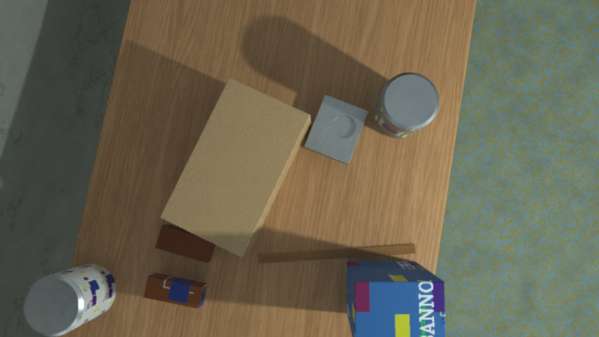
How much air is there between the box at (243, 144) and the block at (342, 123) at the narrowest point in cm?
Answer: 0.5
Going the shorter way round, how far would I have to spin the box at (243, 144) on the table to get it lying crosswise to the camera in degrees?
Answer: 65
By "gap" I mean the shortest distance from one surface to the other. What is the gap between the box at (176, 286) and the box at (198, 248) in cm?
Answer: 3.2
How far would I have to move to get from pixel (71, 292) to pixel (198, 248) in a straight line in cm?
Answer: 16.6
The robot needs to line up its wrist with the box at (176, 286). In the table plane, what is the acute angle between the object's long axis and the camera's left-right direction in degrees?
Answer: 11
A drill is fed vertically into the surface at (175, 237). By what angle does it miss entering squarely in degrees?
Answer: 0
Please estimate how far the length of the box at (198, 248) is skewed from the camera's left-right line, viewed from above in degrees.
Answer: 16
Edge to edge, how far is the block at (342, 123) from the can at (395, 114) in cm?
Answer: 0.7
